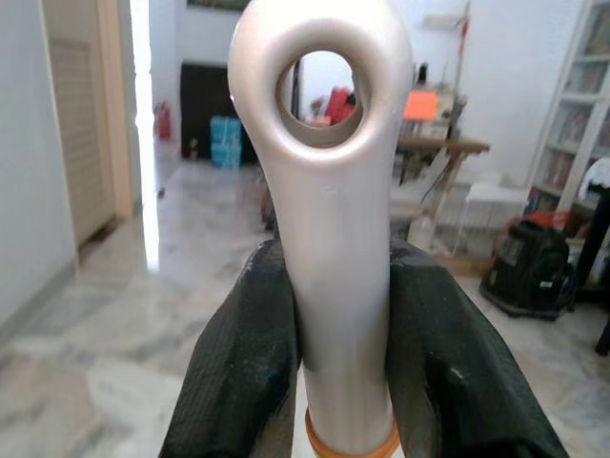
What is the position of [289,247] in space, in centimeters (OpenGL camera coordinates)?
(-0.4, -0.3, -7.2)

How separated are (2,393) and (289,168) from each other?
4.363 ft

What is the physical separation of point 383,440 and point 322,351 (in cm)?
3.9

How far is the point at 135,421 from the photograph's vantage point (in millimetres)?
996

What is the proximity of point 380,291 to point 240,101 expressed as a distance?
42mm

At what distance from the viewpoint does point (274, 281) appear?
71mm

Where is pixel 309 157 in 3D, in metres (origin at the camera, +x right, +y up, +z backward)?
(0.000, 0.011, -0.062)

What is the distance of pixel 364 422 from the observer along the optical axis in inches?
3.58

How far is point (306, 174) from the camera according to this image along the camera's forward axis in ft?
0.206

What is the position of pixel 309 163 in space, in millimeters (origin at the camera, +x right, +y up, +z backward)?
(0, 10, -62)

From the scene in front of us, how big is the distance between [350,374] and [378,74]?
5.9 centimetres

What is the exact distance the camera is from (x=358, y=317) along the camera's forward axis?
0.074 metres

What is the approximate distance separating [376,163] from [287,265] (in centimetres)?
2.6

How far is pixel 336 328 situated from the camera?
75mm

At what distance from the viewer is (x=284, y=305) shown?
67 mm

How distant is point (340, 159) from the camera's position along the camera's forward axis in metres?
0.062

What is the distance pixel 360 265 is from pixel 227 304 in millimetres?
25

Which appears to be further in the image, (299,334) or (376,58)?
(299,334)

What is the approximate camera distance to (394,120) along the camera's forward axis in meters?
0.064
